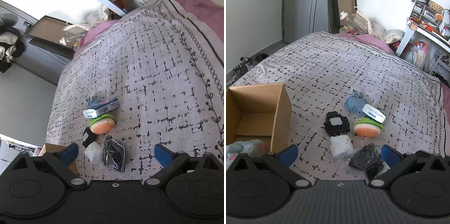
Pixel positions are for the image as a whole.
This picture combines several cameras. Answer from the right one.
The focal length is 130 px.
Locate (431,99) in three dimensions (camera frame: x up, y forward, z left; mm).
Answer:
(53, 425, -386)

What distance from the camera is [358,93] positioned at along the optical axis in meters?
0.351

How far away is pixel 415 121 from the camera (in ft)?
1.123

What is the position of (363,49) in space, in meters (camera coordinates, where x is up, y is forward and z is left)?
(0.315, 0.578, -0.128)

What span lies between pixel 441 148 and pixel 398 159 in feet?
1.183

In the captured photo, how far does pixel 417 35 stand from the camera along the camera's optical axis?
0.781m

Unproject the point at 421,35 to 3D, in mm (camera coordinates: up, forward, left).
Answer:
(627, 743, -681)

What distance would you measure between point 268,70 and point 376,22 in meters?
1.002

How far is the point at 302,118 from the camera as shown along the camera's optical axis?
12.06 inches

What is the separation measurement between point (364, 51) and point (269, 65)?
1.398ft

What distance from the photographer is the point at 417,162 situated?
0.075 meters

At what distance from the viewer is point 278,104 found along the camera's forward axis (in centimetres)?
20.9

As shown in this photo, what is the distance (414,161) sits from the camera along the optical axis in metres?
0.076

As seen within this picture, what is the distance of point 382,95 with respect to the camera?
379 millimetres

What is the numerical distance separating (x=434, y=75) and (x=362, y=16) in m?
0.810

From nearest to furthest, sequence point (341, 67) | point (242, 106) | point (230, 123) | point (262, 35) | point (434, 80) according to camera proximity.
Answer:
point (230, 123) → point (242, 106) → point (341, 67) → point (434, 80) → point (262, 35)

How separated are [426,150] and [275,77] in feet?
1.711

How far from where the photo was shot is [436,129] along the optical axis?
0.343 metres

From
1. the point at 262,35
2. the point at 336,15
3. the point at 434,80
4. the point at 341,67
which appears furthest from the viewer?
the point at 262,35

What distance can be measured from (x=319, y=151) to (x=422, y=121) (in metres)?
0.325

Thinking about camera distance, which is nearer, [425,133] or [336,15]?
[425,133]

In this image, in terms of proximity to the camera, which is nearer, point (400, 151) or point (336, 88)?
point (400, 151)
